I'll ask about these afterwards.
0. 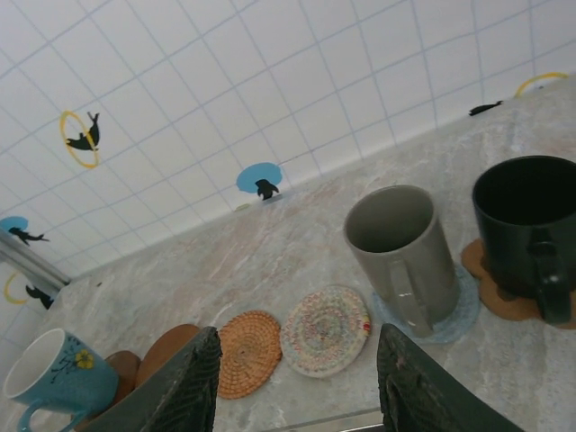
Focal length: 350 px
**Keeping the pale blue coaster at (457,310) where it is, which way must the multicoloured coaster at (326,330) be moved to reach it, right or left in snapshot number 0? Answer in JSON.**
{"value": "right"}

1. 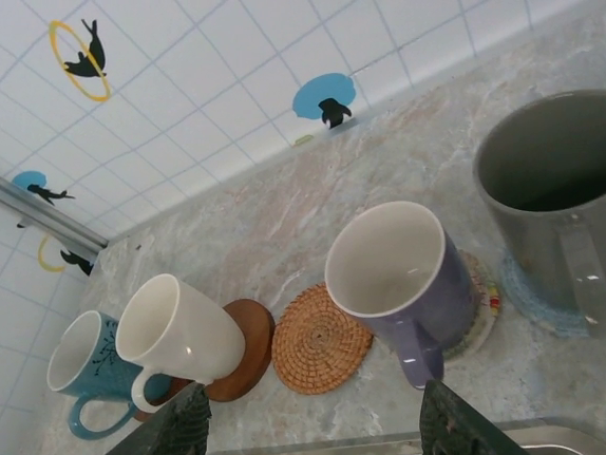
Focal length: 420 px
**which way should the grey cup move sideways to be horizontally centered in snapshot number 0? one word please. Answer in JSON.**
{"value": "left"}

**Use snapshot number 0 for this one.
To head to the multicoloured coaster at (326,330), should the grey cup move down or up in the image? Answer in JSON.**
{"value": "down"}

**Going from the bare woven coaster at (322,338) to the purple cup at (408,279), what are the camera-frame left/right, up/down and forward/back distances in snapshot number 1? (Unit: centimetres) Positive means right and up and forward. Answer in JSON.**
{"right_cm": 7, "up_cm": 6, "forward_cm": -3}

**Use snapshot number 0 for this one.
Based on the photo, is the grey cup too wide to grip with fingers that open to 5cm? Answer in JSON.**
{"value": true}

